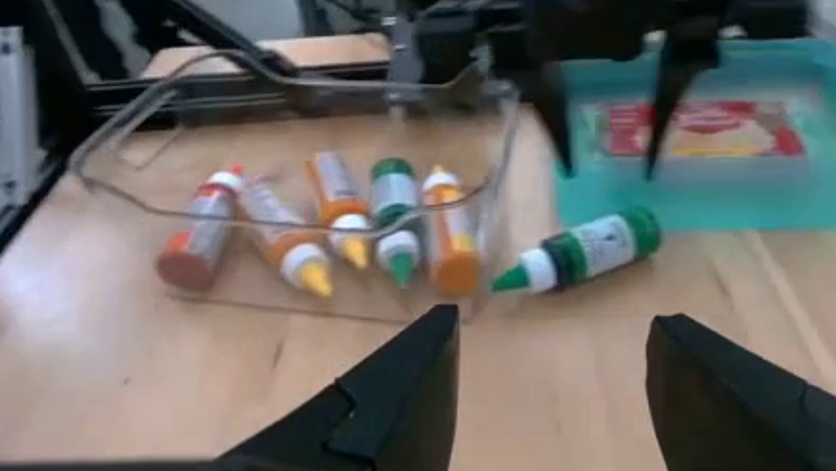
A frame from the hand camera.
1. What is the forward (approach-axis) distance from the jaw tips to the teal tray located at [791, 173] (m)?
0.305 m
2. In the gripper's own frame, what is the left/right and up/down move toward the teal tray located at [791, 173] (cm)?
18.2 cm to the right and 5.6 cm down
